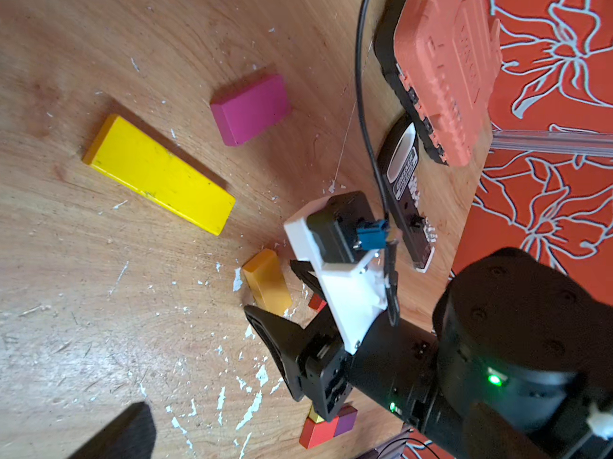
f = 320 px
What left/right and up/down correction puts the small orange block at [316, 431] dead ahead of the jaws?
Right by 0.5 inches; down by 11.8 inches.
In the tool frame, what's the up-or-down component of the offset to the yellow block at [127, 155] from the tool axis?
Up by 1.8 inches.
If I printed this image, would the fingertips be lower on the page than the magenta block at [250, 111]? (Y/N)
Y.
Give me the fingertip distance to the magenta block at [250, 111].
7.7 inches.
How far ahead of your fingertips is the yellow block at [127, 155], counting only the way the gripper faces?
4.5 inches.
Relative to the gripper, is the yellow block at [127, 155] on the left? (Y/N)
Y.
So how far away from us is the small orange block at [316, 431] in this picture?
15.9 inches.
